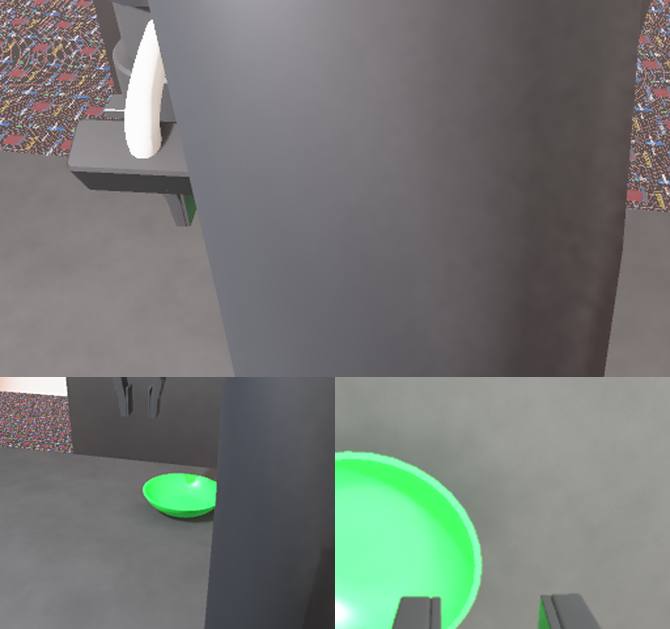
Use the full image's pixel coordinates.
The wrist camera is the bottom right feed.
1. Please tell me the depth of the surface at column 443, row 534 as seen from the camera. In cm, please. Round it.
About 27 centimeters.
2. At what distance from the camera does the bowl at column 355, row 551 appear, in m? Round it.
About 0.28 meters.
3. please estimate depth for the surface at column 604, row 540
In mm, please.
About 291 millimeters.
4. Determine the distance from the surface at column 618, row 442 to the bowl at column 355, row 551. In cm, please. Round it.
About 15 centimeters.
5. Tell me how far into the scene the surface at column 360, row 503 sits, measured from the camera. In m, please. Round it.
About 0.27 meters.
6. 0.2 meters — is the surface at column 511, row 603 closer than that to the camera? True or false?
False.
